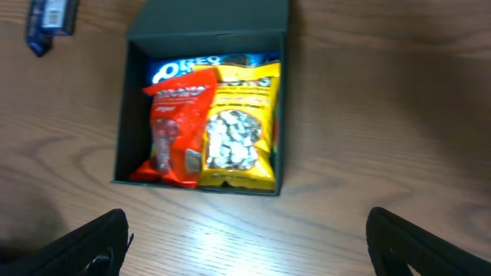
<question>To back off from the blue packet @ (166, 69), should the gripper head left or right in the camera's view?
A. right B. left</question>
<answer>A.</answer>
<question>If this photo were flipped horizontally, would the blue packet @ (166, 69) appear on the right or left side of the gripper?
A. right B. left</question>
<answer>A.</answer>
